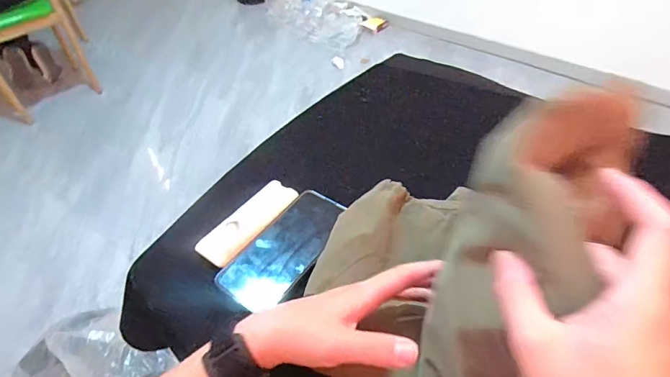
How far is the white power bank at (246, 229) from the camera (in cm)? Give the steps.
Edges: (206, 259), (286, 186)
Actual span parallel to the image plane ≈ 12.9 cm
Span in the image = √((286 - 206)² + (259 - 186)²) = 108 px
Focal length ≈ 420 px
Depth = focal length · actual span / span in the image = 420 · 12.9 / 108 = 50.2 cm
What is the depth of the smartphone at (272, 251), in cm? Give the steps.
Edges: (236, 302), (339, 204)
Actual span parallel to the image plane ≈ 16.3 cm
Span in the image = √((339 - 236)² + (302 - 204)²) = 142 px
Depth = focal length · actual span / span in the image = 420 · 16.3 / 142 = 48.2 cm
